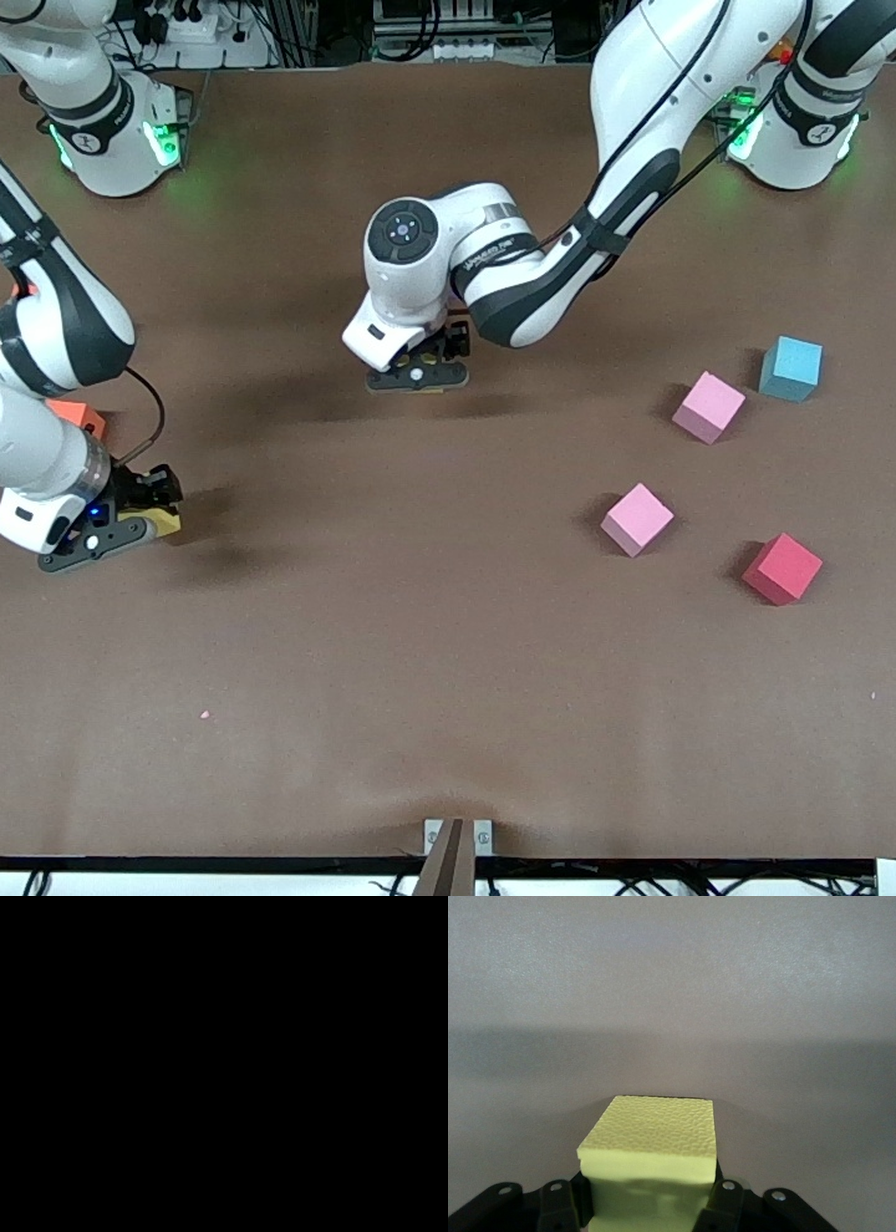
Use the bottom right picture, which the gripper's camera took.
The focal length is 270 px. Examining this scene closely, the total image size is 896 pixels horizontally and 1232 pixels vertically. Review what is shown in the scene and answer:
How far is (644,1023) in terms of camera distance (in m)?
0.159

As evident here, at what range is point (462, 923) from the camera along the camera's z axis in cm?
14.7

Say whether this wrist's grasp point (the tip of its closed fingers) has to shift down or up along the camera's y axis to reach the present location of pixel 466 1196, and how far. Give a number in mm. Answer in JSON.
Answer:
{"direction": "down", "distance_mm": 26}

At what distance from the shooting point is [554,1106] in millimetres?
171

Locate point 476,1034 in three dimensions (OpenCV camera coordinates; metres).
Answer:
(-0.118, -0.019, 0.161)

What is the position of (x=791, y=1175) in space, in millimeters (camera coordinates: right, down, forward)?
(79, 73, 181)

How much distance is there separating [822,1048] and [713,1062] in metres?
0.066

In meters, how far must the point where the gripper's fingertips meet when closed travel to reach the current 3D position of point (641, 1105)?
0.043

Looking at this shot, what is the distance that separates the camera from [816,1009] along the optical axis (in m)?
0.158

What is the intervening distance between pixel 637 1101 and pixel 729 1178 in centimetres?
8.2

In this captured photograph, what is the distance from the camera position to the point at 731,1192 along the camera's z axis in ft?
0.365

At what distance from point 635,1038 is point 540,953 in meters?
0.071

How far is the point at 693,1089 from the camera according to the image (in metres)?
0.168

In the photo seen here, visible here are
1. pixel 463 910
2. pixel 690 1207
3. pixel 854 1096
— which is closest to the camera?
pixel 690 1207

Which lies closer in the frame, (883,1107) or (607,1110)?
(607,1110)

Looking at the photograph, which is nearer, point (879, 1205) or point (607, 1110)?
point (607, 1110)

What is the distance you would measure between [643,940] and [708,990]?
0.149 ft

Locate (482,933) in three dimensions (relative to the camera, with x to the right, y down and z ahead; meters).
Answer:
(-0.105, -0.073, 0.148)

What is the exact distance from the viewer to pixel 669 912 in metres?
0.146

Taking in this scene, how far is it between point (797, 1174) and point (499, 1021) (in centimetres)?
21.2

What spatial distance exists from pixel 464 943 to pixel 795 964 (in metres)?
0.184

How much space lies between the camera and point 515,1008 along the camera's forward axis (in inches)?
6.18

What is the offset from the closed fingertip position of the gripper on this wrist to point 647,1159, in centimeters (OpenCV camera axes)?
(-0.1, -2.4, -5.0)

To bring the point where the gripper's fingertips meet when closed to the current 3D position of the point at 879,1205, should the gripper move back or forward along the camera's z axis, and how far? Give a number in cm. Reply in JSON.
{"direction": "forward", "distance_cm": 2.3}

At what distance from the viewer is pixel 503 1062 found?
0.539 ft

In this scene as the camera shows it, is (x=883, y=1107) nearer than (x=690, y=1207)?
No

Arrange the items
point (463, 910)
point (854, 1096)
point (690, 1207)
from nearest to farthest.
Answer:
point (690, 1207), point (463, 910), point (854, 1096)
